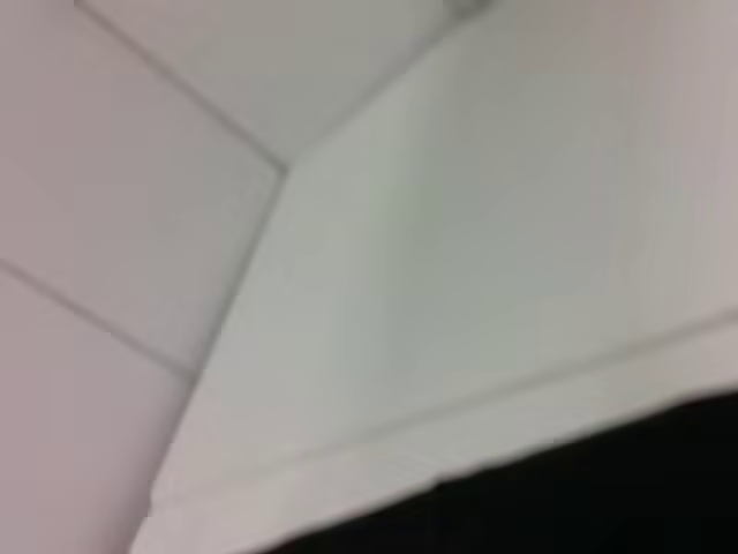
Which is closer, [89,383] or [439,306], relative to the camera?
[439,306]

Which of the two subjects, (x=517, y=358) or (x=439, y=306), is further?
(x=439, y=306)

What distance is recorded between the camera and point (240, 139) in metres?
1.174

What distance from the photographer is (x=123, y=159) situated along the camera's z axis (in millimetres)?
1019

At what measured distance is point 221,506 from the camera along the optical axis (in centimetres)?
68.5

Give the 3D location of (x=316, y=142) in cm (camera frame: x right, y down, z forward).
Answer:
(-9.9, -22.6, 116.7)

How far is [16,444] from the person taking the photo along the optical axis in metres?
0.818

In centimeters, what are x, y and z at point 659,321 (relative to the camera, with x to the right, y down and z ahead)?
(15.6, 2.4, 38.8)

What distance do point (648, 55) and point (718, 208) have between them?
194 millimetres

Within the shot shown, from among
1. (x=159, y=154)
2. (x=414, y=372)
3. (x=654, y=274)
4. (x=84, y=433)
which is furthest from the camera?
(x=159, y=154)

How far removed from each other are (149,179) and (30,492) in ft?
1.498

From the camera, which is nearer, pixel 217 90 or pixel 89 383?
pixel 89 383

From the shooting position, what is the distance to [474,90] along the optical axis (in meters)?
0.771

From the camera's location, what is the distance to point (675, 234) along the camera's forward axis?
0.416 meters

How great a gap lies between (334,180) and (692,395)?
694 mm

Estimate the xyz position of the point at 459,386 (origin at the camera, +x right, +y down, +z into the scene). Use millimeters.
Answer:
(59, 77, 496)

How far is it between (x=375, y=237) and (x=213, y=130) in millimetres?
504

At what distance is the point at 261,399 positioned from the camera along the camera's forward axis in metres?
0.755

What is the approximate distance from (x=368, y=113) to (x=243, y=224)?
27.2 centimetres

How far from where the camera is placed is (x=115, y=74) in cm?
105.4

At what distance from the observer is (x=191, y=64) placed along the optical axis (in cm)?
109.9

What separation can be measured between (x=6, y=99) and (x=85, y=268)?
0.246m

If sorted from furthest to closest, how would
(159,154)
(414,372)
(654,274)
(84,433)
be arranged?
(159,154), (84,433), (414,372), (654,274)
